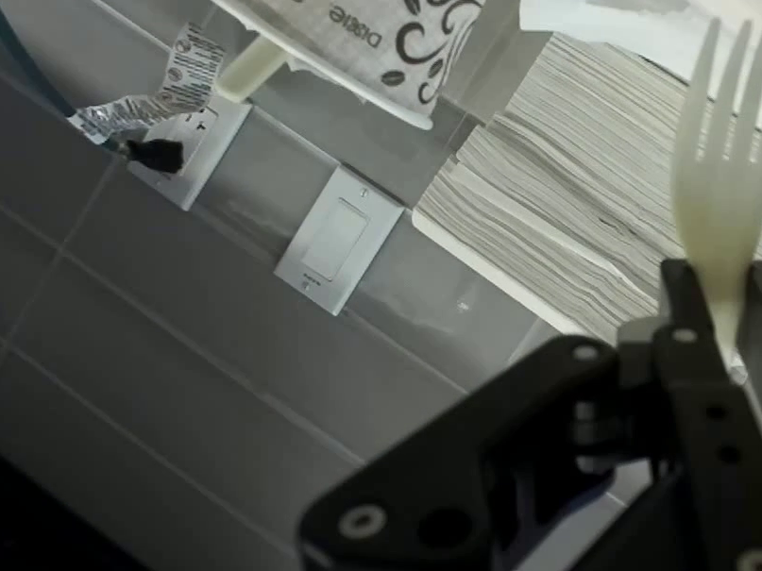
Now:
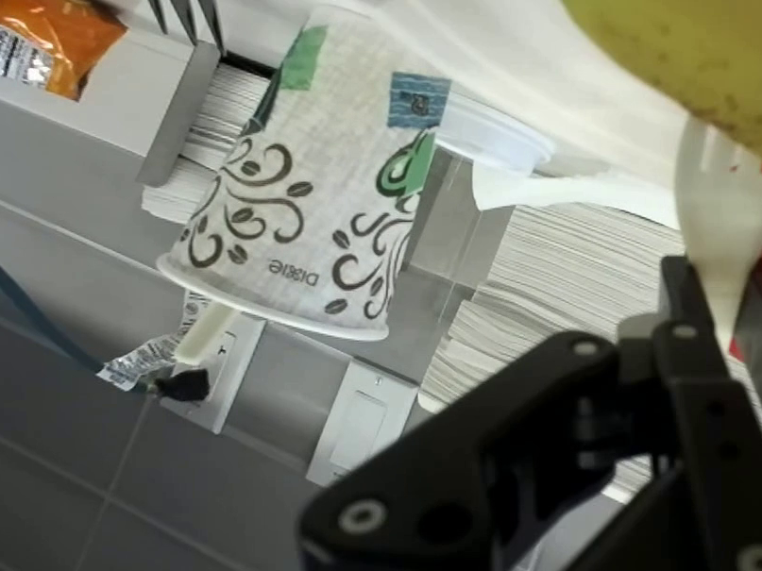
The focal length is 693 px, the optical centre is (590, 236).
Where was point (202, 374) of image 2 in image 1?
[177, 146]
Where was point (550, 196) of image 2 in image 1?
[603, 30]
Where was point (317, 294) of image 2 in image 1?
[377, 59]
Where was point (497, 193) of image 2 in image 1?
[546, 14]
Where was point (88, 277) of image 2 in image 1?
[59, 16]
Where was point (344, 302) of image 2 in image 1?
[401, 76]
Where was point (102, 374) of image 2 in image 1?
[73, 120]
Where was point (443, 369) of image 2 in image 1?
[443, 190]
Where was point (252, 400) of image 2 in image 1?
[226, 185]
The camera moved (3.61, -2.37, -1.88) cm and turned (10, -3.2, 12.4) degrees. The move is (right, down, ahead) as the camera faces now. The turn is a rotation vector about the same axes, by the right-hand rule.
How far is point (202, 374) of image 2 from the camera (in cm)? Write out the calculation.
In image 1: (177, 146)
Lens distortion: small
With the camera's turn undone = (177, 146) rotated by (-10, 3.2, -12.4) degrees = (230, 352)
Parallax in x = 230 - 202 = 28 px
Pixels from centre = 230 - 590 = -360 px
Depth = (focal length * move right - pixels from centre * move ahead) / parallax = (693 * 3.61 - (-360) * (-1.88)) / 28 = (2501.73 - 676.8) / 28 = 1824.93 / 28 = 65.2 cm
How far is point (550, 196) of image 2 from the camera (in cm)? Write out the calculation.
In image 1: (603, 30)
Lens distortion: small
With the camera's turn undone = (603, 30) rotated by (-10, 3.2, -12.4) degrees = (610, 153)
Parallax in x = 610 - 550 = 60 px
Pixels from centre = 610 - 590 = 20 px
Depth = (focal length * move right - pixels from centre * move ahead) / parallax = (693 * 3.61 - 20 * (-1.88)) / 60 = (2501.73 - (-37.6)) / 60 = 2539.33 / 60 = 42.3 cm
